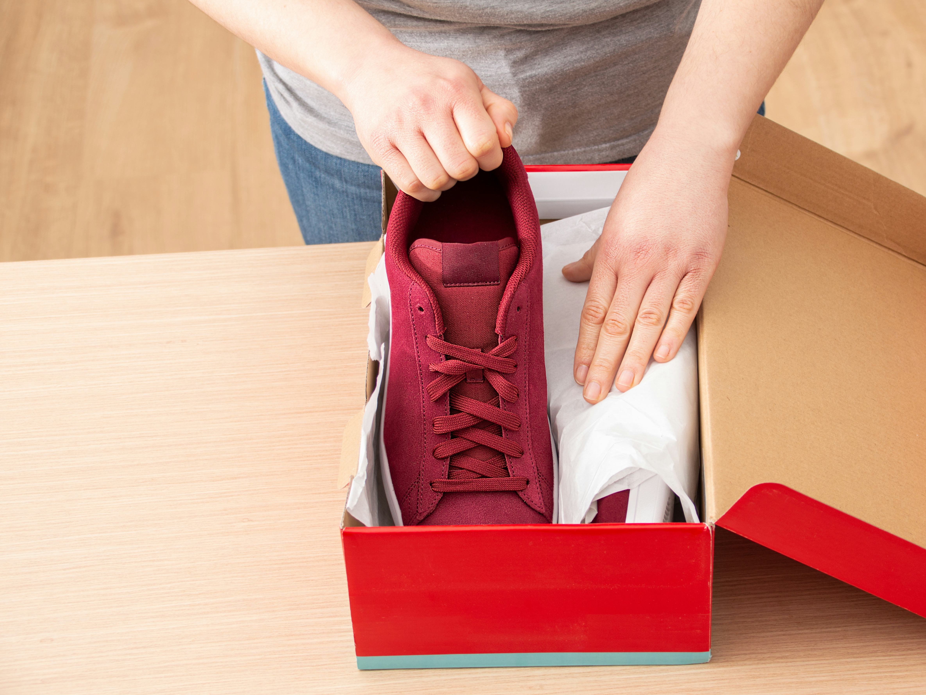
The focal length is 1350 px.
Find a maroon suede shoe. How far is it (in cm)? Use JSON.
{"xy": [468, 356], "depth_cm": 87.3}
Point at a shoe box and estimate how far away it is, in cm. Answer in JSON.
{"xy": [788, 442], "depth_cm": 81.8}
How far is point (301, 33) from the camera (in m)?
0.901
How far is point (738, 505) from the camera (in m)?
0.761
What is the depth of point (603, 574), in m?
0.782
